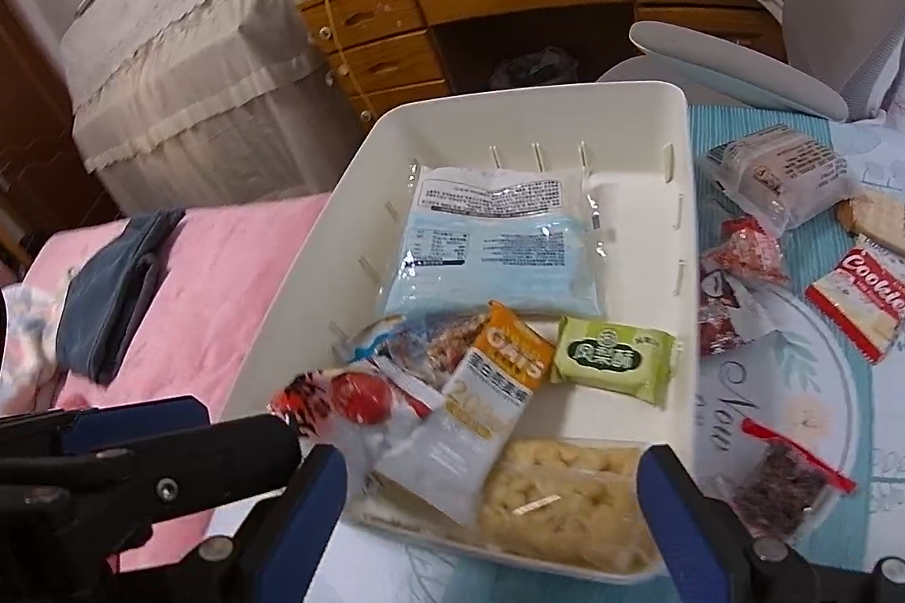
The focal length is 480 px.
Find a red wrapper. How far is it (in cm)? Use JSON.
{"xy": [742, 270], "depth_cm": 27.9}
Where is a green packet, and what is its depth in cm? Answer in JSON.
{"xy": [612, 360], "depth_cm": 27.4}
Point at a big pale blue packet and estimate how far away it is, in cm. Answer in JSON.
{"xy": [498, 254], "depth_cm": 32.4}
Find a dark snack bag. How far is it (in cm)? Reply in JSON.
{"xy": [781, 482], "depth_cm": 20.5}
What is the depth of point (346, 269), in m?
0.345
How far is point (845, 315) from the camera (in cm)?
25.2
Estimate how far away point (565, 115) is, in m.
0.348
